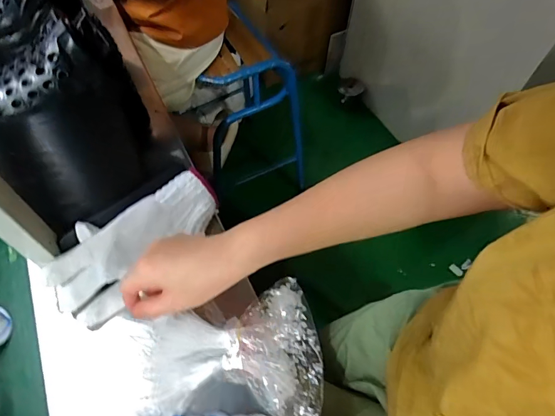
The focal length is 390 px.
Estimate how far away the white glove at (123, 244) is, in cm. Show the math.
Edge pixels: (58, 309), (197, 174)
Real size ≈ 22.2 cm
Size in the image = √((197 − 58)² + (309 − 174)²) = 194 px
Distance from the camera = focal length × real size / size in the image = 390 × 22.2 / 194 = 44.6 cm
